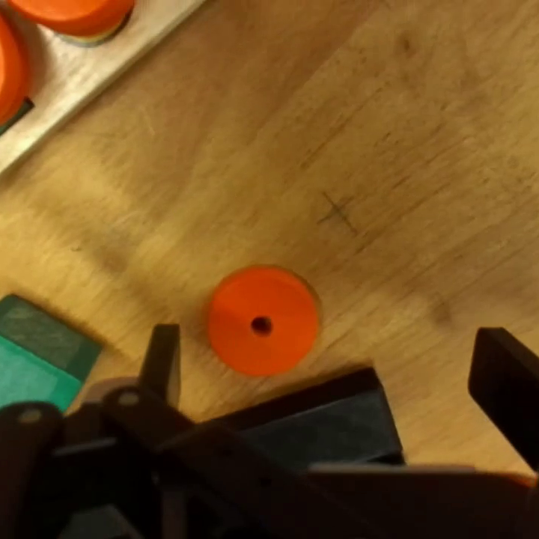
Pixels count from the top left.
need width of the round orange block at (263, 299)
Report lengths in inches. Answer: 1.4 in
Estimate the real-world distance between the round orange block at (263, 299) and the green block at (5, 375). Report lengths in inches. Answer: 3.1 in
How far into the scene is the green block at (5, 375), counting from the camera, in inches? Answer: 6.3 in
